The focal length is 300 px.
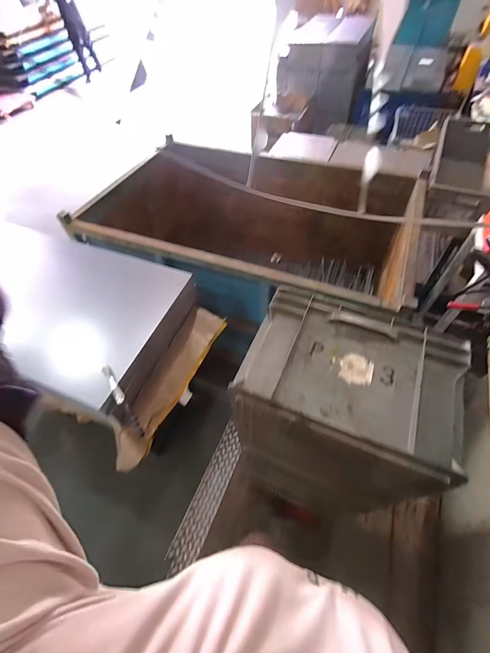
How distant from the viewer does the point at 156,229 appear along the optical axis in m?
2.081

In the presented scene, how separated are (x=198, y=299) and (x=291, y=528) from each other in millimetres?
1104

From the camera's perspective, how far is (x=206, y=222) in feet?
7.484

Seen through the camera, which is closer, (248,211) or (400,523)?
(400,523)

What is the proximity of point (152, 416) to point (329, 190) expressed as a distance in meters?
1.623

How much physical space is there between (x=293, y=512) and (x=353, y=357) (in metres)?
0.922

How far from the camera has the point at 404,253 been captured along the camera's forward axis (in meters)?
1.311

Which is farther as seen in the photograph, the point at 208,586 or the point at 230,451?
the point at 230,451

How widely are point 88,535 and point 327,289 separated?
1217mm

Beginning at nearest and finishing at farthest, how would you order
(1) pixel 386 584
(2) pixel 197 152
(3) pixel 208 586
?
(3) pixel 208 586
(1) pixel 386 584
(2) pixel 197 152

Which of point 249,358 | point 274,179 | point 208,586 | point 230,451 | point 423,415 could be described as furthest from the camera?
point 274,179

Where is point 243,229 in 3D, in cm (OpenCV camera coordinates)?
(-1.0, -76.5, 232.1)

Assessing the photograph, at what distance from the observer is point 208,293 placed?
1.536 m

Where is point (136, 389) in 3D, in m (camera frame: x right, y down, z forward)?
(-0.390, 0.226, 1.067)

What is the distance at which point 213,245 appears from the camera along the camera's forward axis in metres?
2.352

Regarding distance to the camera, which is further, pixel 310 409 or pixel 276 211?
pixel 276 211

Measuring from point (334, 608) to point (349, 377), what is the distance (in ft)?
1.163

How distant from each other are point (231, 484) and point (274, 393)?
3.206 ft

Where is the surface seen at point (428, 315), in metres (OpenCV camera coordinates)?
(1.173, -0.070, 1.900)

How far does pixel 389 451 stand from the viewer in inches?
18.48

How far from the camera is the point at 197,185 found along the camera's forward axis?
2136 millimetres

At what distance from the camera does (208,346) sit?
1.383 metres

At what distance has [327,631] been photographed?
23.3 cm
